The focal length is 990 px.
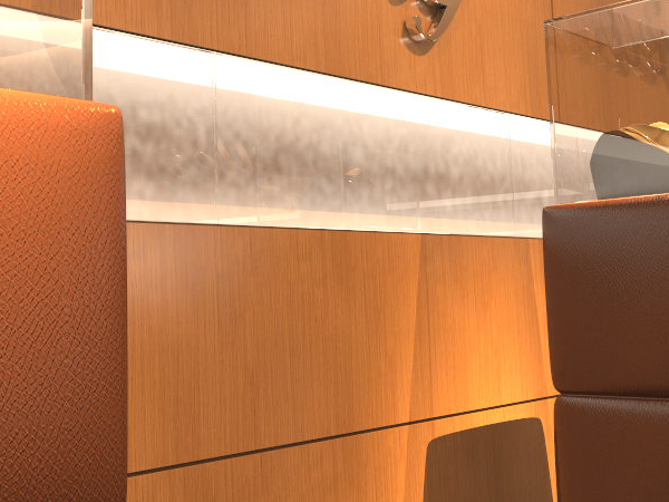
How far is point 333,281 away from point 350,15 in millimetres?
719

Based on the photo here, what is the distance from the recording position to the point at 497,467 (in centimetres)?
299

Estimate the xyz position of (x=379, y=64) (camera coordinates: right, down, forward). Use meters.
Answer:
(0.12, -0.52, 2.70)

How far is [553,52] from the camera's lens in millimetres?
2612

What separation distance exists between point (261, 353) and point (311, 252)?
294 millimetres

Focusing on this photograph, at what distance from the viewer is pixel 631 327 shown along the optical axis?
2.42 m

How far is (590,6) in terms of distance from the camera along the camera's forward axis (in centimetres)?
363

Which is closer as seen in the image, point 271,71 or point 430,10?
point 271,71

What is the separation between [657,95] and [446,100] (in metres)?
0.70

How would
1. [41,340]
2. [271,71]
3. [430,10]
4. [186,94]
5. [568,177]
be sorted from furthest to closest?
1. [430,10]
2. [568,177]
3. [271,71]
4. [186,94]
5. [41,340]

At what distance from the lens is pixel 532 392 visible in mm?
3160

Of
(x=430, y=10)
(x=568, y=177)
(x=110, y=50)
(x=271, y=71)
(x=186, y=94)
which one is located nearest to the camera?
(x=110, y=50)

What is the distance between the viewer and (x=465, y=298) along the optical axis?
9.60 ft

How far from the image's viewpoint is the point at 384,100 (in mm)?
2713

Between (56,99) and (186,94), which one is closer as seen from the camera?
(56,99)

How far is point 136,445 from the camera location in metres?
2.05

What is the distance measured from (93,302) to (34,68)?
0.85ft

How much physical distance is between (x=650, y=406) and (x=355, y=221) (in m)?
0.86

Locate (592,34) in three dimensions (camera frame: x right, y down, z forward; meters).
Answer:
(0.67, -0.56, 2.53)

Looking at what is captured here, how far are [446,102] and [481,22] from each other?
0.34 m

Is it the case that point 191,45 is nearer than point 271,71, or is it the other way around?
point 191,45

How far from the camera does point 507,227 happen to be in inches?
123

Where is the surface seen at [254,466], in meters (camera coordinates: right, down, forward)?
(-0.18, 0.49, 2.29)
